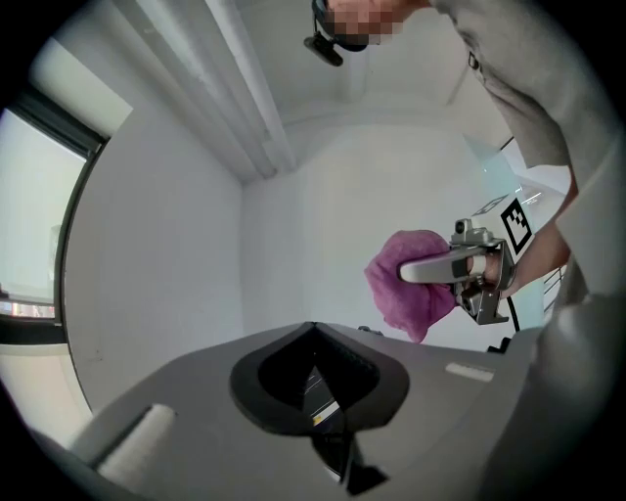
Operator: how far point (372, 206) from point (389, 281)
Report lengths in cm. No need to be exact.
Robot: 98 cm
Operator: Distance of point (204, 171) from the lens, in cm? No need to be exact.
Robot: 76 cm
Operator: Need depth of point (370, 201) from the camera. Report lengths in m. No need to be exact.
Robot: 1.02 m
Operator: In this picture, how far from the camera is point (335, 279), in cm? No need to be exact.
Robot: 99 cm
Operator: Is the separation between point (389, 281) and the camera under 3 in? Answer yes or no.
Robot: no
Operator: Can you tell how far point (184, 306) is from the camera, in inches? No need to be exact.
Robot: 22 in
